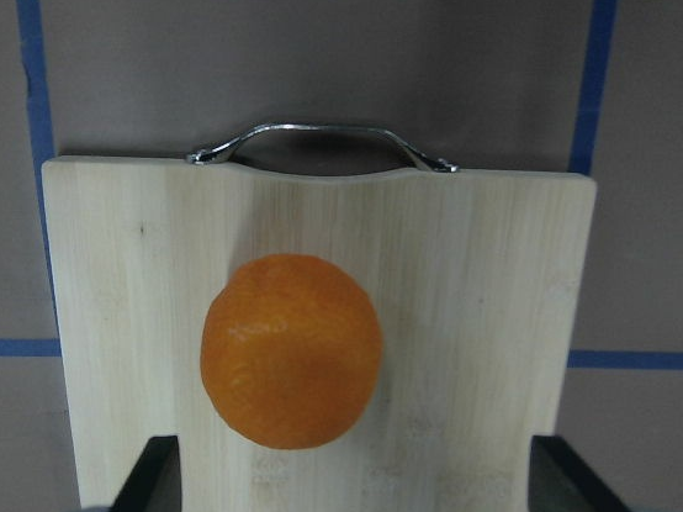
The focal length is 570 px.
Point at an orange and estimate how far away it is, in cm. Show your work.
Position in the image: (292, 333)
Edges: (201, 351), (381, 351)
Size in the image = 381 - 201 = 180 px
Real size ≈ 6.9 cm
Distance = focal length × real size / size in the image = 570 × 6.9 / 180 = 21.9 cm
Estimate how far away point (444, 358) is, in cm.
27.6
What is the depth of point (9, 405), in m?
0.309
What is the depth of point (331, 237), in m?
0.260
